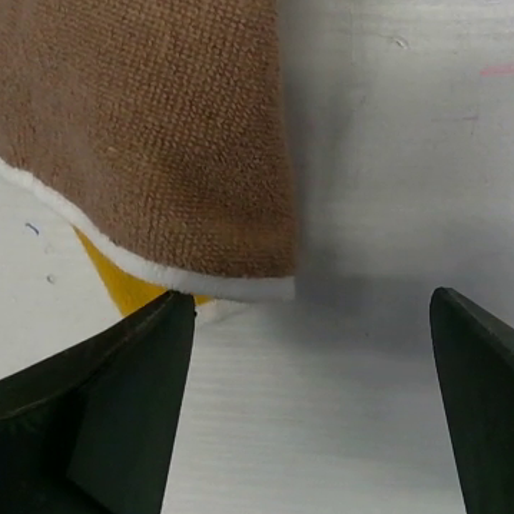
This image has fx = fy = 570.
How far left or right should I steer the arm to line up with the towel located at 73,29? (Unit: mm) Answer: 56mm left
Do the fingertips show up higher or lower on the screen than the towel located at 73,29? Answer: Lower
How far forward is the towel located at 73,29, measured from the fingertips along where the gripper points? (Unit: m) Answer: Approx. 0.041m
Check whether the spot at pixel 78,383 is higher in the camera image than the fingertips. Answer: No
